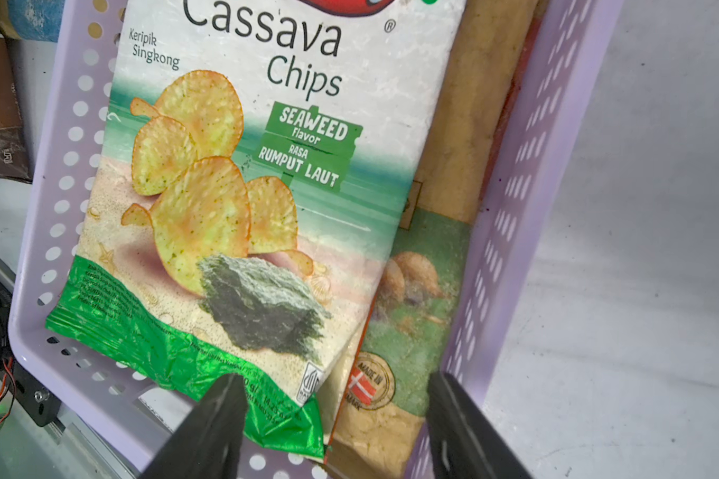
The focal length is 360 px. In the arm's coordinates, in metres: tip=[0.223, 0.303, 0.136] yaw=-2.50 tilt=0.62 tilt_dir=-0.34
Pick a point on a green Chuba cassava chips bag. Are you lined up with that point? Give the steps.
Green Chuba cassava chips bag: pixel (297, 3)
Spot straight below the gripper: (397, 314)
Error right in the picture ≈ -0.038 m
Error up in the picture ≈ 0.130 m
Picture right, in the arm's axes = (cos(yaw), sin(yaw)) = (cos(-2.50), sin(-2.50)) = (-0.801, -0.598)
Picture up, in the arm's axes = (-sin(yaw), cos(yaw)) = (0.598, -0.801)
Move = error right × picture right + error up × picture up = -0.038 × (-0.801, -0.598) + 0.130 × (0.598, -0.801) = (0.108, -0.081) m
New position = tip + move = (0.223, 0.303) + (0.108, -0.081) = (0.331, 0.222) m
Distance to move = √(0.108² + (-0.081)²) = 0.135 m
Lined up (within 0.02 m)? 0.135 ≥ 0.02, so no
